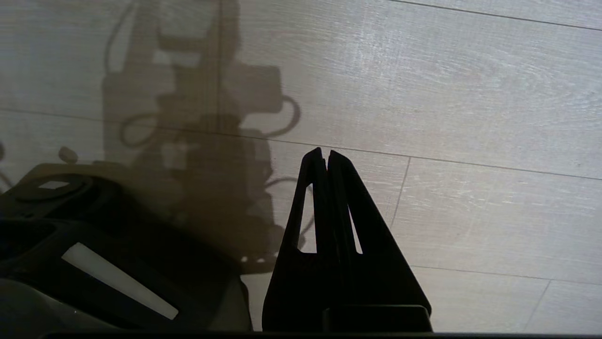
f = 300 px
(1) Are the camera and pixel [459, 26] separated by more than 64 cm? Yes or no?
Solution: no
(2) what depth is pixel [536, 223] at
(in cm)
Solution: approx. 50.5 cm
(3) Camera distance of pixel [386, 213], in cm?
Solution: approx. 49.5 cm
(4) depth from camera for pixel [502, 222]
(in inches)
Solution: approx. 19.8 in
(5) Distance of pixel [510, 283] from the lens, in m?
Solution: approx. 0.554 m
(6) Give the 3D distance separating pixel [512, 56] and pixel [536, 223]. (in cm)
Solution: approx. 28.5 cm
